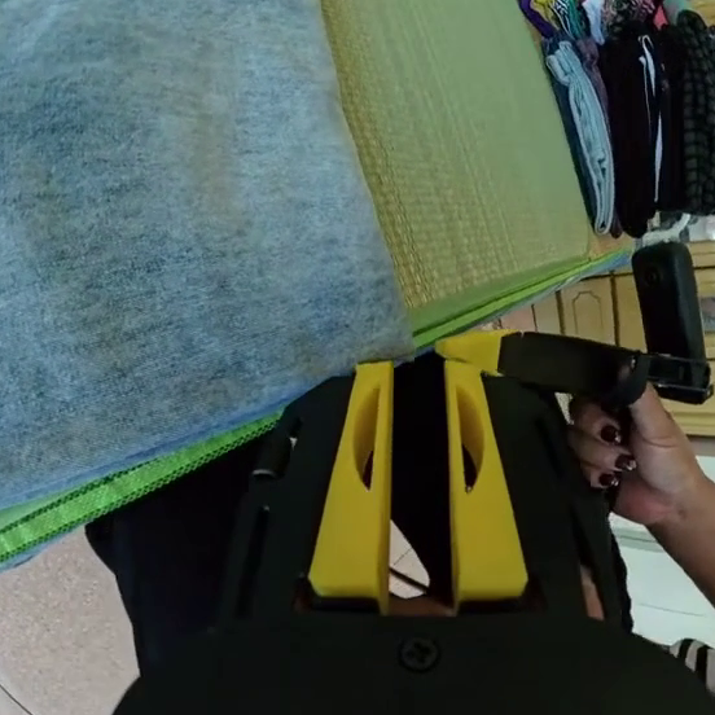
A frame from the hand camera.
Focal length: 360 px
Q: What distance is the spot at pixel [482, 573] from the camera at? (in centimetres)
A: 6.0 centimetres
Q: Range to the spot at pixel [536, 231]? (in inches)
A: 19.8 inches
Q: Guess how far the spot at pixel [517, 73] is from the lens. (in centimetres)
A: 53.7 centimetres
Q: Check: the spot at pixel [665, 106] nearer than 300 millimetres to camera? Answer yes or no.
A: no
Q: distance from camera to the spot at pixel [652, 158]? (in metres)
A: 0.590 metres
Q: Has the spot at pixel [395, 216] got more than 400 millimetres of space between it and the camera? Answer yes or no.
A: no
